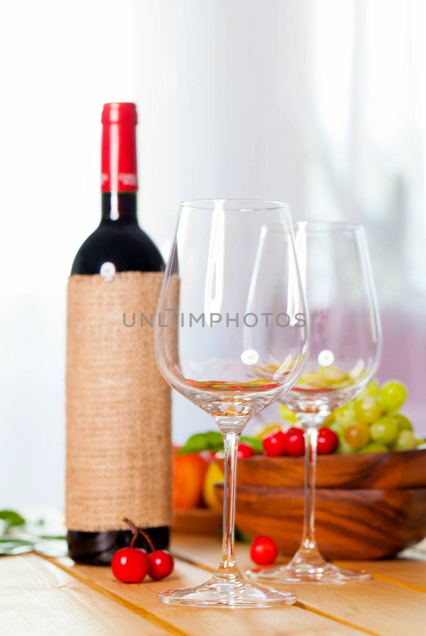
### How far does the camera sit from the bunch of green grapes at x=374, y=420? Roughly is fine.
roughly 91 cm

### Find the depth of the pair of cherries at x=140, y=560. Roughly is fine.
roughly 78 cm

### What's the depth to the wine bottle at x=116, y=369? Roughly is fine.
roughly 85 cm

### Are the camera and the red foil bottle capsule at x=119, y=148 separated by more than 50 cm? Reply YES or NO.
YES

